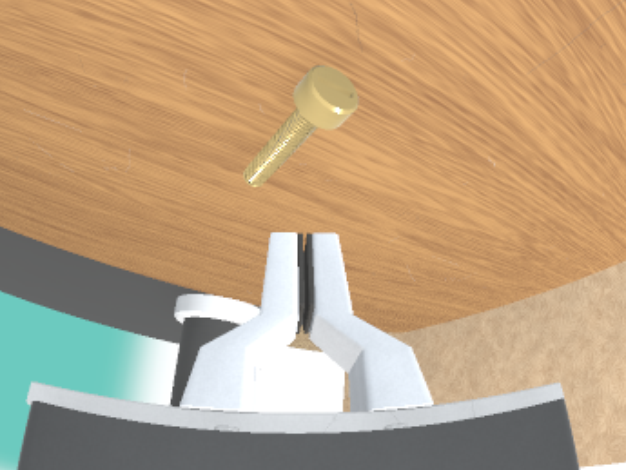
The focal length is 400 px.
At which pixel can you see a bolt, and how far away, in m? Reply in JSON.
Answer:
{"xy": [316, 104], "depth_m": 0.113}

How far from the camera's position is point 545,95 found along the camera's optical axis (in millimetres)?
123

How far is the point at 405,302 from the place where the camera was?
1.159 feet

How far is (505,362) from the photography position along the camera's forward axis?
556 mm

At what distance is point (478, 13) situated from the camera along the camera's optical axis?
0.319ft

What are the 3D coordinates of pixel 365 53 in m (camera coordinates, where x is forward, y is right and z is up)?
(0.115, 0.017, 0.056)

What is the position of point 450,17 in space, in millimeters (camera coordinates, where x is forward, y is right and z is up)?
(100, 41, 61)

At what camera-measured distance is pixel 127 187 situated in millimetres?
197

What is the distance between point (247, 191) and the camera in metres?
0.19

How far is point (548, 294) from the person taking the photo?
52.2 centimetres

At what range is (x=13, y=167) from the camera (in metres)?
0.18
